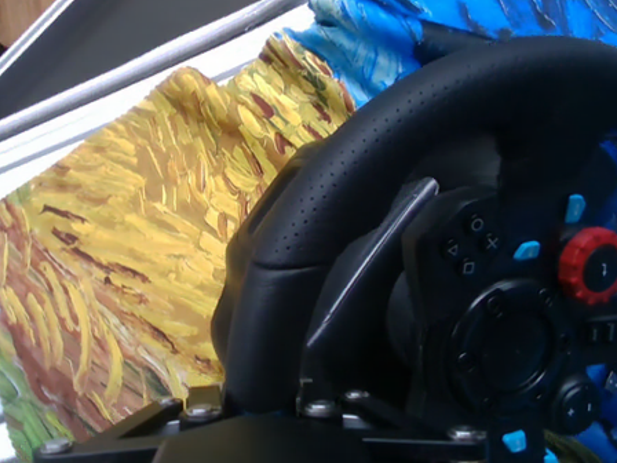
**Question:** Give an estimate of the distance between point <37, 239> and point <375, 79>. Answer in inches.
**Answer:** Looks like 14 inches.

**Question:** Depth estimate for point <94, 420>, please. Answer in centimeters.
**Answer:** The camera is 52 centimeters from point <94, 420>.

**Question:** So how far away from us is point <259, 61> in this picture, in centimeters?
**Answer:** It's about 57 centimeters away.

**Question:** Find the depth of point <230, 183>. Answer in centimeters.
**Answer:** That's 54 centimeters.

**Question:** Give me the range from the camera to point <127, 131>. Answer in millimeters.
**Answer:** The depth is 586 millimeters.

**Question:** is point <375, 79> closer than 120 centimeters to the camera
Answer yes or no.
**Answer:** yes

